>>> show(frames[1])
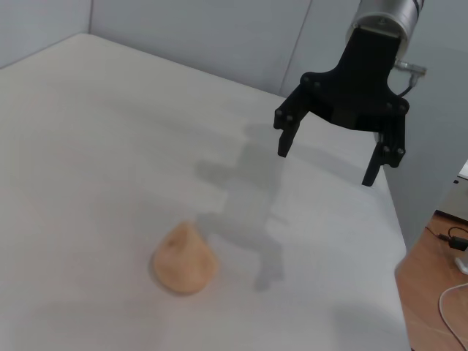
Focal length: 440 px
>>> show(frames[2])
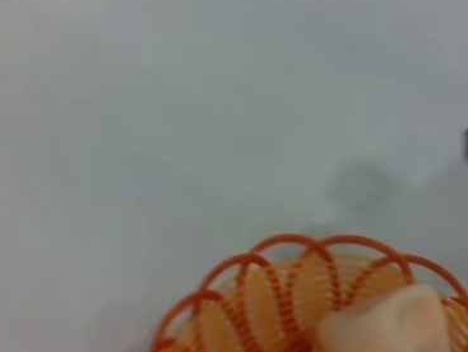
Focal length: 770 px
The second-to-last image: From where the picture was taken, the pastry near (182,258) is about 0.368 metres away.
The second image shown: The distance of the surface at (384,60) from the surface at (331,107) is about 0.089 metres.
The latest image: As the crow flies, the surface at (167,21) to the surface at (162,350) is 0.298 metres.
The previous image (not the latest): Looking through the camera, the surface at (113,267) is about 0.389 metres away.
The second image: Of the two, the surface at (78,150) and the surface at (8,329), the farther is the surface at (78,150).
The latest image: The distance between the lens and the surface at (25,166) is 0.381 metres.
